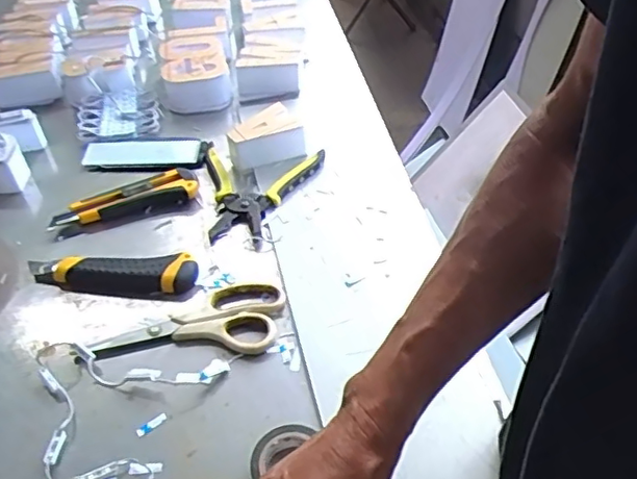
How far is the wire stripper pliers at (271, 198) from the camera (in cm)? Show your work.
Edges: (205, 160), (324, 160)
Real size across the line of sight: about 13.3 cm
Size in pixels = 324 - 205 = 119 px
Focal length: about 610 px
Distance = focal length * real size / size in pixels = 610 * 13.3 / 119 = 68.2 cm
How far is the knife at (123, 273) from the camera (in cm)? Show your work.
Edges: (35, 281), (198, 275)
Real size across the line of sight: about 16.0 cm
Size in pixels = sqrt((198 - 35)^2 + (281 - 275)^2) = 163 px
Distance = focal length * real size / size in pixels = 610 * 16.0 / 163 = 59.9 cm
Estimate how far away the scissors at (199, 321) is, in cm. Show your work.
Edges: (90, 344), (275, 339)
Real size across the line of sight: about 17.1 cm
Size in pixels = sqrt((275 - 90)^2 + (344 - 339)^2) = 185 px
Distance = focal length * real size / size in pixels = 610 * 17.1 / 185 = 56.4 cm
